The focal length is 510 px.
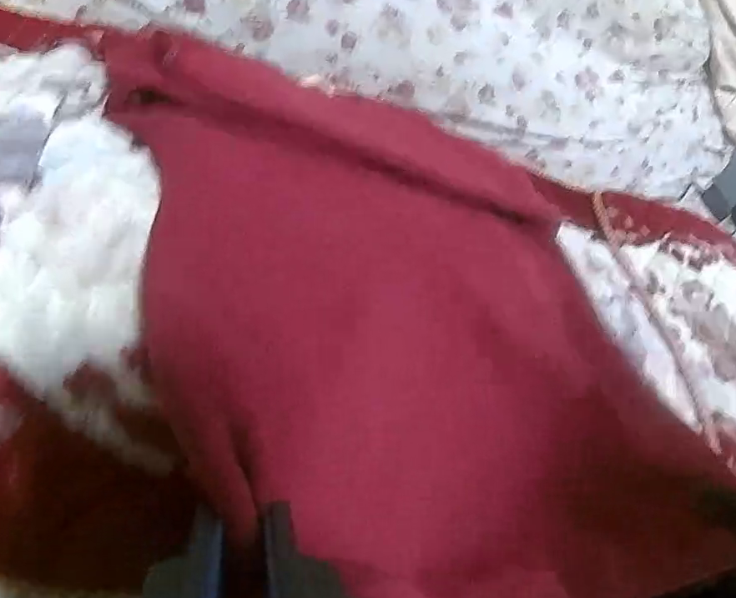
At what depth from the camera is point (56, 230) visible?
0.21 m

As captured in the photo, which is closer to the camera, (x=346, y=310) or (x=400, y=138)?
(x=346, y=310)

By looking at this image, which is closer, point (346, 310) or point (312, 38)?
point (346, 310)

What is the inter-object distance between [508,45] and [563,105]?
0.12 metres

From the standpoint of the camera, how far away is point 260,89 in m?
0.34

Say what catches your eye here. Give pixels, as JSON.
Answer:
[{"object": "dark red garment", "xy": [375, 342]}]

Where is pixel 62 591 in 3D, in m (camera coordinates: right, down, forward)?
(-0.108, 0.106, 0.140)

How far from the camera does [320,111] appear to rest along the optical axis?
1.191 ft

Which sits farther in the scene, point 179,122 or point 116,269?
point 179,122

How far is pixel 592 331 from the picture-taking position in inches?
14.72

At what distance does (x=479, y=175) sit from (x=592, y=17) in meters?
0.50

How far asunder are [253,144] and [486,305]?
17.8cm

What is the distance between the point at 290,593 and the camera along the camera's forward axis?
0.08m

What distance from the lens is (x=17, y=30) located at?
363mm

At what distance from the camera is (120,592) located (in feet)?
0.49

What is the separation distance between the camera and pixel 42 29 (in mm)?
380

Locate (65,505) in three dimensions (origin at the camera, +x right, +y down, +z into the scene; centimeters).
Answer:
(-10.9, 7.5, 15.3)

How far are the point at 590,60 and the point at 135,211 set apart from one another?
766 mm
